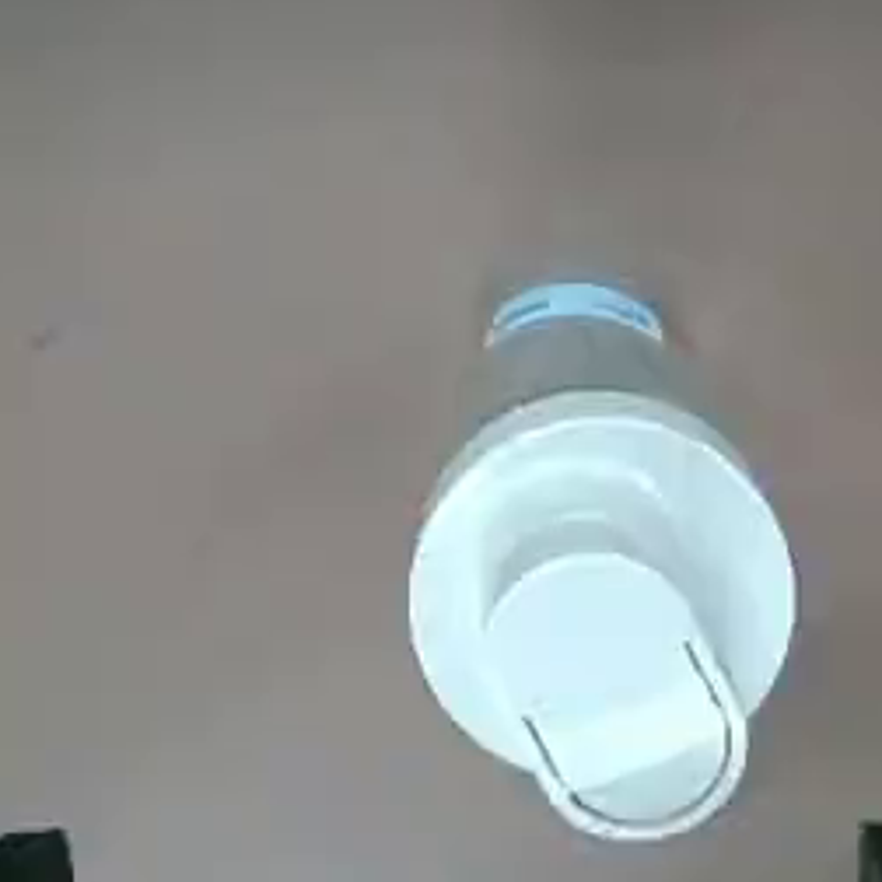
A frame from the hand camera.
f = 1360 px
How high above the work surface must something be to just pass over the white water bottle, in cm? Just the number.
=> 25.8
